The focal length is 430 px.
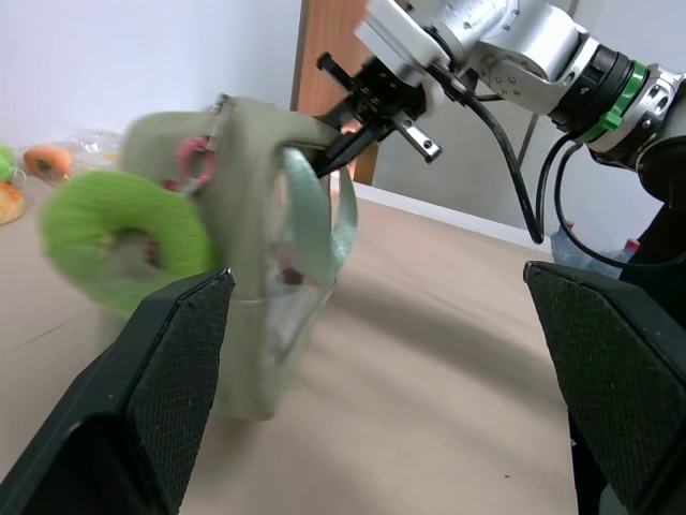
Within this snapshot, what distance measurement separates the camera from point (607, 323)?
2.83 inches

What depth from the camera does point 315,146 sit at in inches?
10.13

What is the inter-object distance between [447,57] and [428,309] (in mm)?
261

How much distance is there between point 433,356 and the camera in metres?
0.382

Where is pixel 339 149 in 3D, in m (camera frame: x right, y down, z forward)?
(-0.004, -0.070, 0.271)

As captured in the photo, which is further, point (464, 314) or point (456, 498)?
point (464, 314)

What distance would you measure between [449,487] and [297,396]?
0.118 metres

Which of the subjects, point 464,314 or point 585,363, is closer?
point 585,363

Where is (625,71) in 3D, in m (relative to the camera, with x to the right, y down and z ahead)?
(0.191, -0.128, 0.285)

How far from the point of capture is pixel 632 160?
1.028ft

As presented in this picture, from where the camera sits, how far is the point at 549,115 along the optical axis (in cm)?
31.8

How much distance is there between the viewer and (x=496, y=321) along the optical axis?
1.493ft

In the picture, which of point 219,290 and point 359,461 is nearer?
point 219,290

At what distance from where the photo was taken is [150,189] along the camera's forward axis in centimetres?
17.0

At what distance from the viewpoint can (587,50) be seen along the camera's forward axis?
0.283 m

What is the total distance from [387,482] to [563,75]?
0.960ft

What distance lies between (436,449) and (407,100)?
0.240 metres

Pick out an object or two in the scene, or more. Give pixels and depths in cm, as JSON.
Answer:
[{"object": "keychain", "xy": [123, 225], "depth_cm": 17.0}, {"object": "pink clasp", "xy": [194, 161], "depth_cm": 19.7}]
